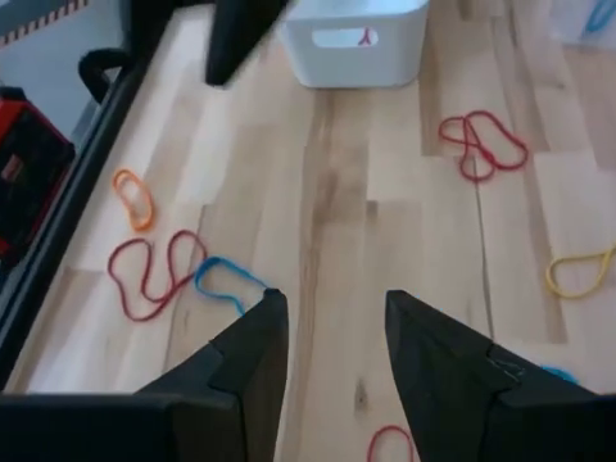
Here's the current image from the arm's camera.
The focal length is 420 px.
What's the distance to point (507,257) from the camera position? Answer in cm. 29.7 cm
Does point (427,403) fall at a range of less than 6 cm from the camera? no
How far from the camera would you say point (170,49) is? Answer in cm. 51.4 cm
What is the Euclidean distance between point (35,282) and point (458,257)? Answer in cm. 34.7 cm
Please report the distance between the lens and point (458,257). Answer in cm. 30.4 cm
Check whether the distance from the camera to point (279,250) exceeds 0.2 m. yes
